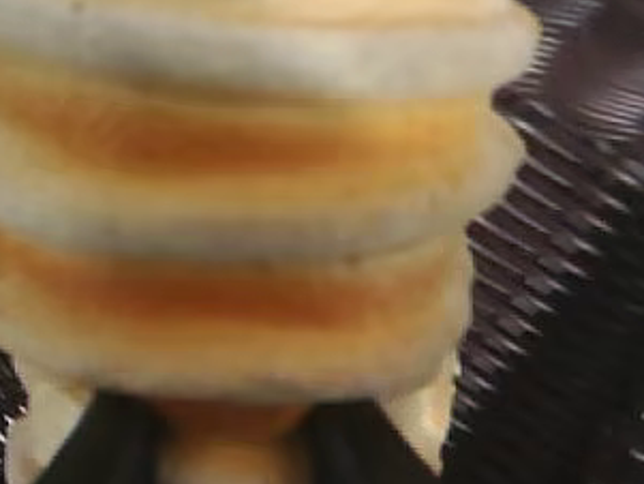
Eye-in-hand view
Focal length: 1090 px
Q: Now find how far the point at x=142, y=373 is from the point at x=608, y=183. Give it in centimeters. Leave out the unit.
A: 17.0
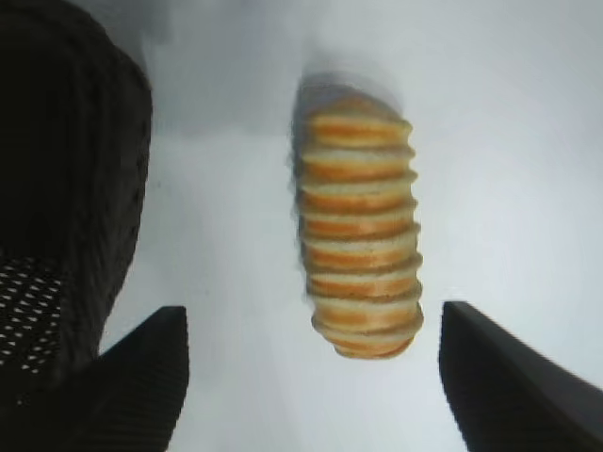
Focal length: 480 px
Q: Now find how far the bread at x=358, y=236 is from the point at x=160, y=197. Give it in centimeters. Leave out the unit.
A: 11.4
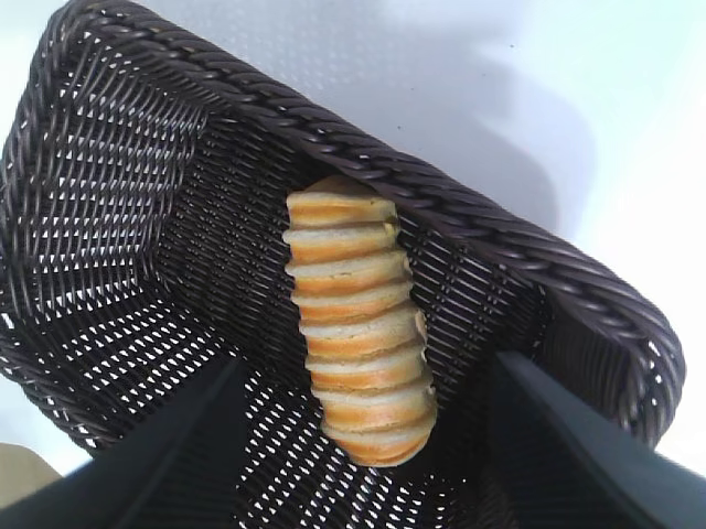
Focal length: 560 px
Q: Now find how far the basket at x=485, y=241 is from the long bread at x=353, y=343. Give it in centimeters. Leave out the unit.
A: 9.3
